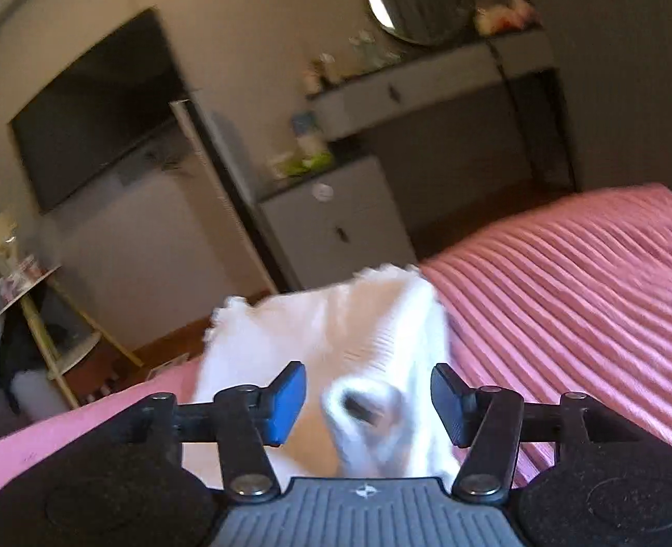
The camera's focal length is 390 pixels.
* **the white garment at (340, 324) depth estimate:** 30 cm.
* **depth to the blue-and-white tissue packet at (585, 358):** Not in this picture.
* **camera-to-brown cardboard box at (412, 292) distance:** Not in view.
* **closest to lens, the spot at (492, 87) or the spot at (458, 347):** The spot at (458, 347).
